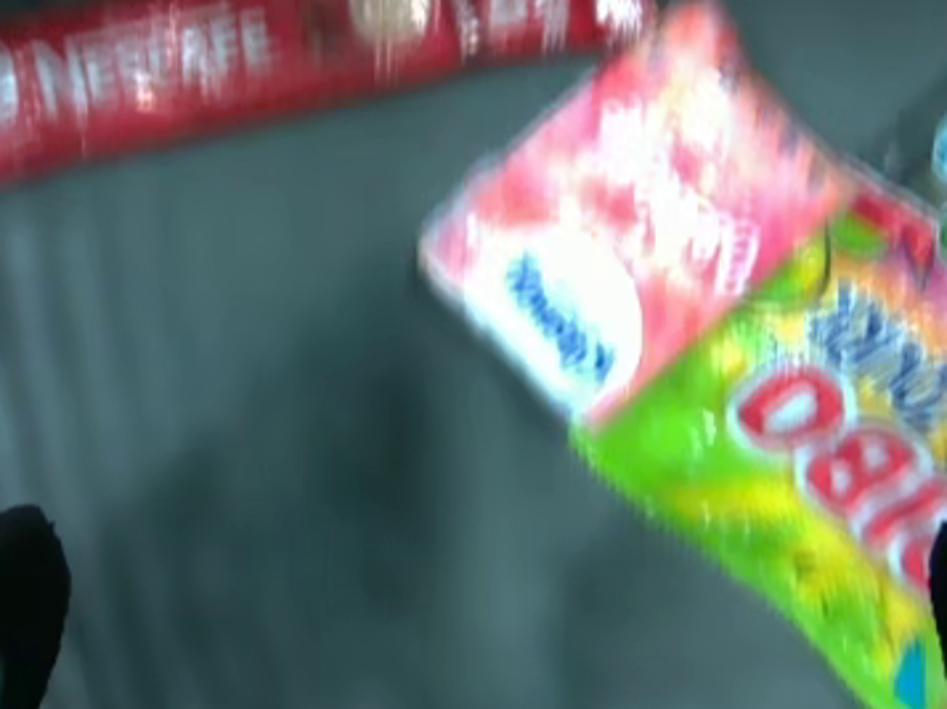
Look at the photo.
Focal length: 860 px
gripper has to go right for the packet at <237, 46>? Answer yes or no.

No

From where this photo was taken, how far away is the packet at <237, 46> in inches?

6.8 inches

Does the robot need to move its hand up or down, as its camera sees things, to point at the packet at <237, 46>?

Up

